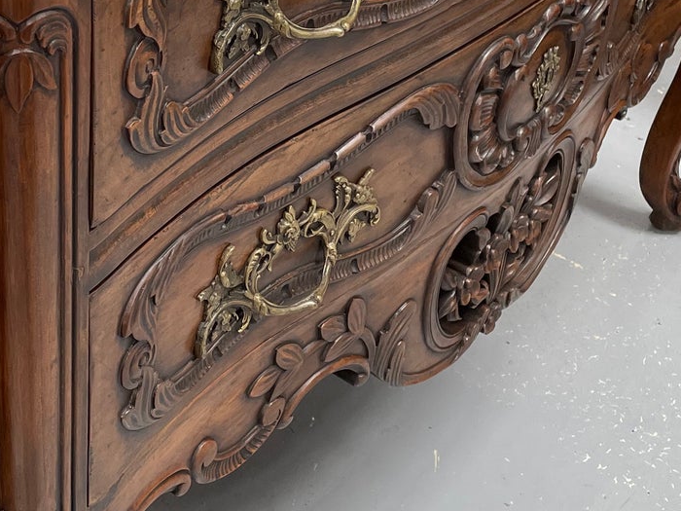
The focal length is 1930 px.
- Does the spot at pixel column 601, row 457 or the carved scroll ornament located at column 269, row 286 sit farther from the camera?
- The spot at pixel column 601, row 457
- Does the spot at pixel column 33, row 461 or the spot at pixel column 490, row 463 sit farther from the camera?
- The spot at pixel column 490, row 463
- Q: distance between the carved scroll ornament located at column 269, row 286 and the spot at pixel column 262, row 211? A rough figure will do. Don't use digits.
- Ten centimetres
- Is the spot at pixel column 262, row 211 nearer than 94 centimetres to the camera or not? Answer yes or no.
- No
